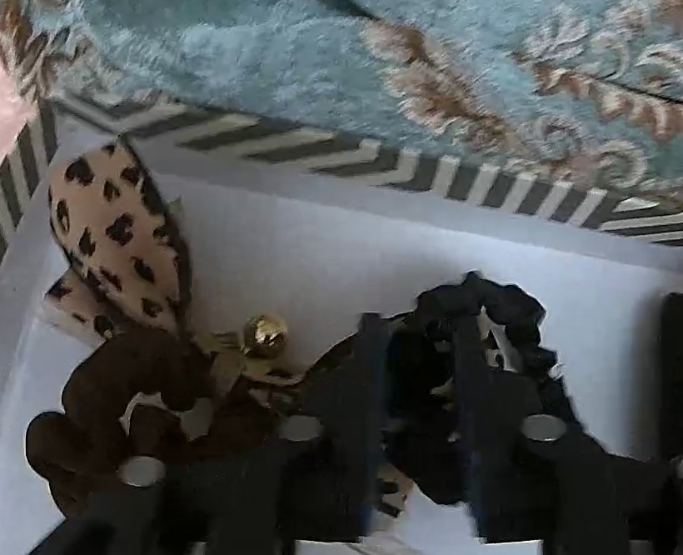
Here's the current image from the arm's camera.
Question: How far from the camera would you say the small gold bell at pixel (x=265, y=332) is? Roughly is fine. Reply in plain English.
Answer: From the viewpoint of this photo, the small gold bell at pixel (x=265, y=332) is 14 cm away.

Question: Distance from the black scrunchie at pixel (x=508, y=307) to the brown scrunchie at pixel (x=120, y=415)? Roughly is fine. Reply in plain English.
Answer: distance from the brown scrunchie at pixel (x=120, y=415) to the black scrunchie at pixel (x=508, y=307) is roughly 10 cm

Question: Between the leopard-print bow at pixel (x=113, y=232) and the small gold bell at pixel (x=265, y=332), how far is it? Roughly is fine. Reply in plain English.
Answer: As the crow flies, the small gold bell at pixel (x=265, y=332) to the leopard-print bow at pixel (x=113, y=232) is 5 cm.

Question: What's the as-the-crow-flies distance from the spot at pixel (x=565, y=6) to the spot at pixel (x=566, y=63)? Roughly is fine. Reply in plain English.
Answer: Between the spot at pixel (x=565, y=6) and the spot at pixel (x=566, y=63), the distance is 2 cm.

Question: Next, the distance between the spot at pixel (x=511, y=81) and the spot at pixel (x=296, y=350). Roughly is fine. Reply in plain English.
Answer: The 3D distance between the spot at pixel (x=511, y=81) and the spot at pixel (x=296, y=350) comes to 12 cm.

